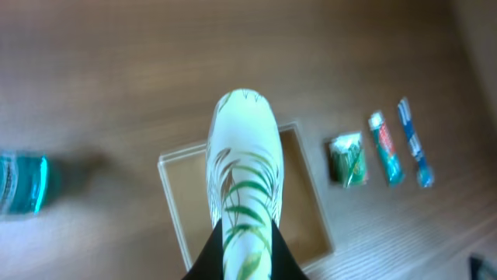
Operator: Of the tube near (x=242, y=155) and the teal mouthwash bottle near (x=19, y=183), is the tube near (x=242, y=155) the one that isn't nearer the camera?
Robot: no
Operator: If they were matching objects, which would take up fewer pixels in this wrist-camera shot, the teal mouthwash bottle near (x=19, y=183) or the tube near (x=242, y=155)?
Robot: the teal mouthwash bottle
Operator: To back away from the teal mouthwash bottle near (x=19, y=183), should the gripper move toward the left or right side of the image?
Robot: right
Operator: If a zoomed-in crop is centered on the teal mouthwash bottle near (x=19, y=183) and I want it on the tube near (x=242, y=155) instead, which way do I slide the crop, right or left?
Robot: right
